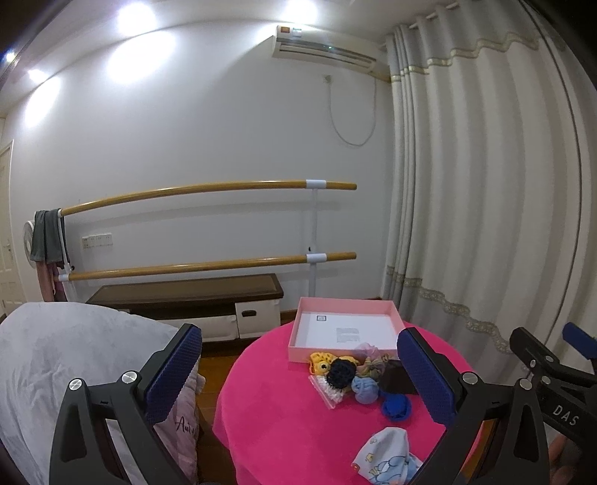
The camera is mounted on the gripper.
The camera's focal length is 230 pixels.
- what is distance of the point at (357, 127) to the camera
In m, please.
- Somewhere near 1.68 m.
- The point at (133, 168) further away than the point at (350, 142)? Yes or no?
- no
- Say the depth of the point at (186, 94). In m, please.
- 1.24 m or so.
